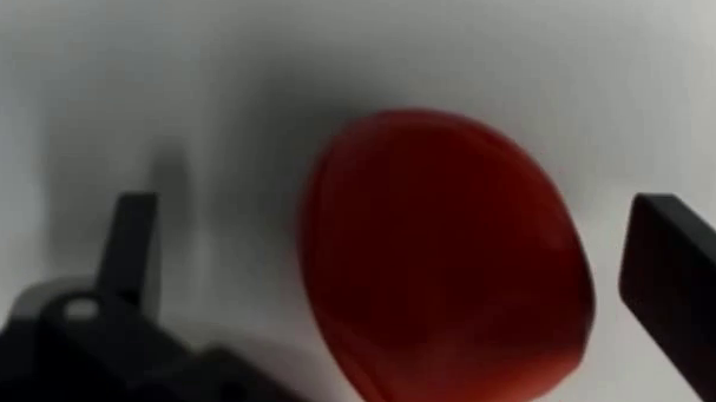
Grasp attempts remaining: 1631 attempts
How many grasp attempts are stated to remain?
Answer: 1631 attempts
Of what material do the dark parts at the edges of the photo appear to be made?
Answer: They appear to be made of a rigid material, such as hard plastic or metal.
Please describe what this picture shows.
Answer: The picture shows a blurred close view of a rounded red object on a pale surface, with dark gripper parts visible on either side.
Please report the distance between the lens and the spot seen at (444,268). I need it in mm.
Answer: roughly 161 mm
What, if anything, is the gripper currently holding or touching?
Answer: Nothing, as far as can be seen
